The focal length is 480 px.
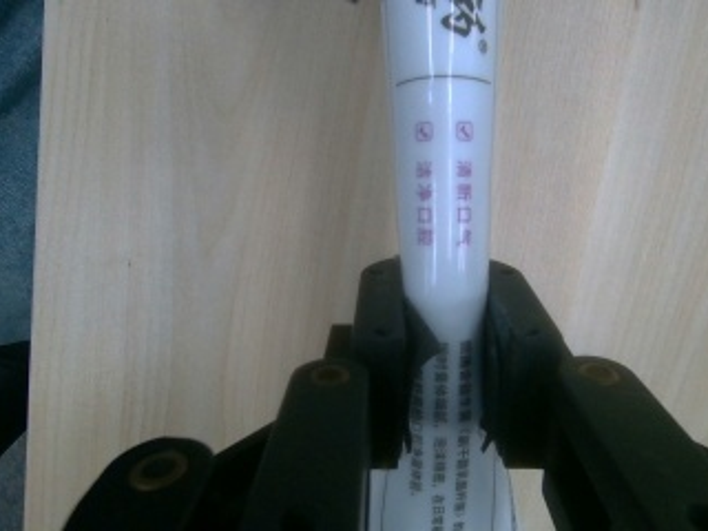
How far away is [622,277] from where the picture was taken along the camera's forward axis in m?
0.165

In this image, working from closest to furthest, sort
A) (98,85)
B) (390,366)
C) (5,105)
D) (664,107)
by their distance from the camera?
1. (390,366)
2. (664,107)
3. (98,85)
4. (5,105)

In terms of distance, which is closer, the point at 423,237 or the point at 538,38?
the point at 423,237

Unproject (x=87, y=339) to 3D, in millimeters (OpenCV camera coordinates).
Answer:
(-102, 29, 194)

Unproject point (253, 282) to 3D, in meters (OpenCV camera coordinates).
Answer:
(-0.037, 0.006, 0.181)

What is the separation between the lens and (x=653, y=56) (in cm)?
14.8

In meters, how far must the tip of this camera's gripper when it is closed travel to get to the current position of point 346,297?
0.070

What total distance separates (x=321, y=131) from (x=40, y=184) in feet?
0.340

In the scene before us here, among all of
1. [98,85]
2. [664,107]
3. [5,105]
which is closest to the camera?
[664,107]

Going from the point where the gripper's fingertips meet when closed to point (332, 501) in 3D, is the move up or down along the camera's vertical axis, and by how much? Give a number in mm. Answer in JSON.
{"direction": "down", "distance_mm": 17}

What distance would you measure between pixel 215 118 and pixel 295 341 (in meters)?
0.085

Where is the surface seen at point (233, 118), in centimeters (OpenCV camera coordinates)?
(-4.1, -5.1, 16.9)

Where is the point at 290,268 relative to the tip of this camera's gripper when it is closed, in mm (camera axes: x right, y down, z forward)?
(-41, -5, 67)

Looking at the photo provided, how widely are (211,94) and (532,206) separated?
4.61 inches

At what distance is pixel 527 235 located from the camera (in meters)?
0.166

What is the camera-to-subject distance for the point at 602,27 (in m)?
0.149

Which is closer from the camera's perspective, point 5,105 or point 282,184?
point 282,184

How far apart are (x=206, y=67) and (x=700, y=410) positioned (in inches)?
8.63

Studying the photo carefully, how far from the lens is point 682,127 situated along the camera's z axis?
0.152 metres

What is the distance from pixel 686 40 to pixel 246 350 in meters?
0.187

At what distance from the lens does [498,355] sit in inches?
2.95

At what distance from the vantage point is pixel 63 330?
0.636 feet

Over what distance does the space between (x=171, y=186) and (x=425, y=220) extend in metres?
0.129

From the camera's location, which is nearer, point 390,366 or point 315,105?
point 390,366

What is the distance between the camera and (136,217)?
18.1 centimetres

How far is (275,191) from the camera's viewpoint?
0.567 ft

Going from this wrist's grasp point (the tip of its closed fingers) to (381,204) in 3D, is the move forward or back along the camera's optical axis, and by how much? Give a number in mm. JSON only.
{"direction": "forward", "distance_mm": 58}
